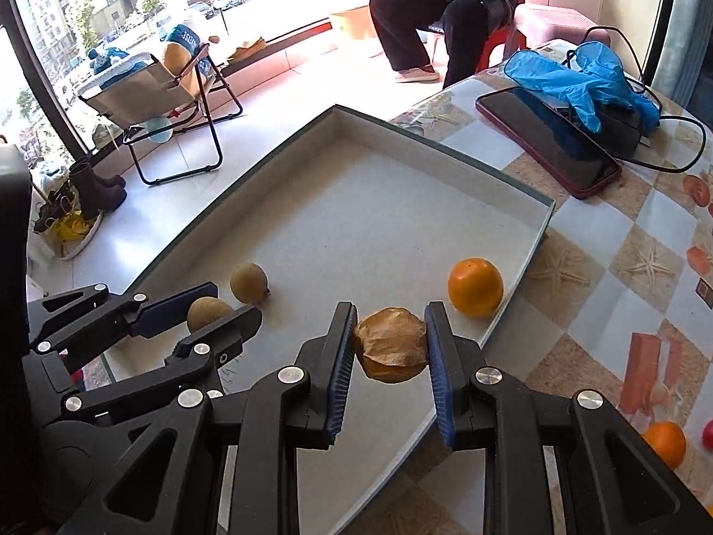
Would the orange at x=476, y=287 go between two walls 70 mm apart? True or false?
true

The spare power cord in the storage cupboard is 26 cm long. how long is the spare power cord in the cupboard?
The spare power cord is 26 cm long.

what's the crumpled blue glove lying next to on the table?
a phone and a black cable

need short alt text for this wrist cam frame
Black robot grippers handle small round items over a shallow white tray on a patterned table.

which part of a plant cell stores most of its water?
the central vacuole

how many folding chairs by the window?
one

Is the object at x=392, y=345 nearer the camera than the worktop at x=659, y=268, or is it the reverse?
The object at x=392, y=345 is closest.

